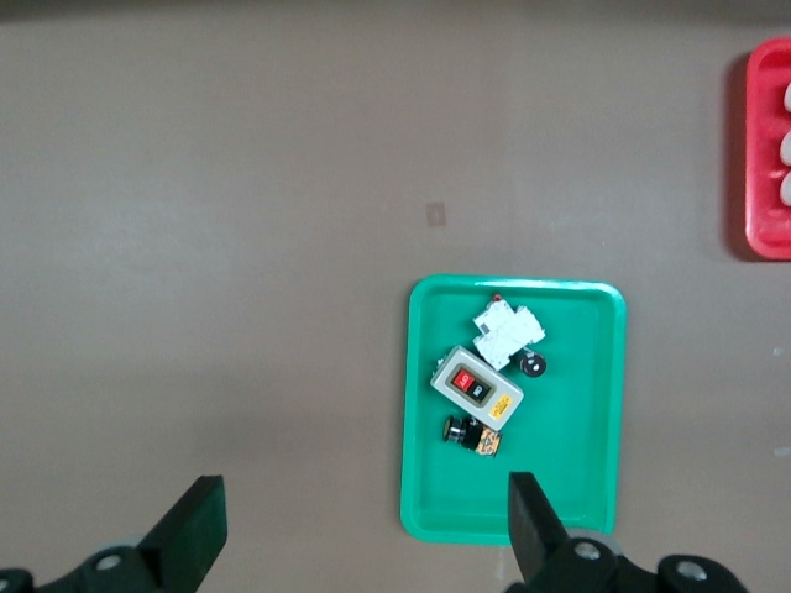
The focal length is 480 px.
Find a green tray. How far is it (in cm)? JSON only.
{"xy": [561, 437], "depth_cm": 60.5}
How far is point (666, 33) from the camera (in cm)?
59.3
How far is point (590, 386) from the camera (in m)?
0.60
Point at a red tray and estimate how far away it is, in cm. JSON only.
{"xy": [768, 216], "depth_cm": 59.3}
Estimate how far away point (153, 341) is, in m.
0.62
